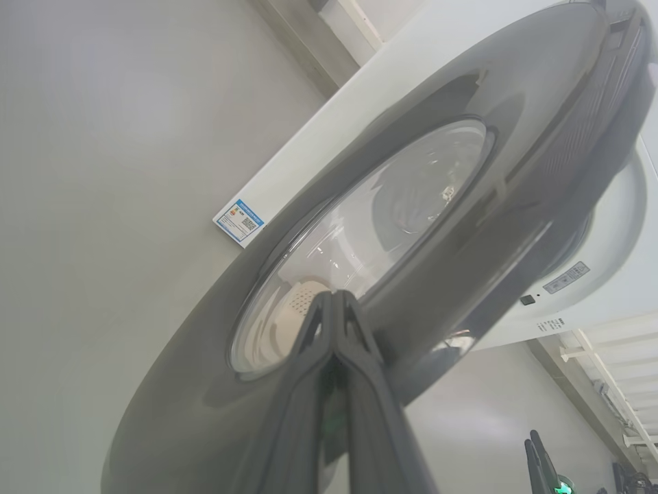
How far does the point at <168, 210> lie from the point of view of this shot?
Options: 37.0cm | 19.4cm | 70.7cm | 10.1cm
70.7cm
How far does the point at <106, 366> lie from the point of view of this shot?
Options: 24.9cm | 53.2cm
53.2cm
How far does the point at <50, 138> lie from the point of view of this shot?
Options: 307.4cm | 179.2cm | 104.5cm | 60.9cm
60.9cm
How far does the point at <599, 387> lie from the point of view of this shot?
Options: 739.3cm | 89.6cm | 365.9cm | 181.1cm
181.1cm
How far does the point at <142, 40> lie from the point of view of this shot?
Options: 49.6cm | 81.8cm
81.8cm
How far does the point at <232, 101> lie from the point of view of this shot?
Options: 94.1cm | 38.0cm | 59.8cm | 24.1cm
94.1cm
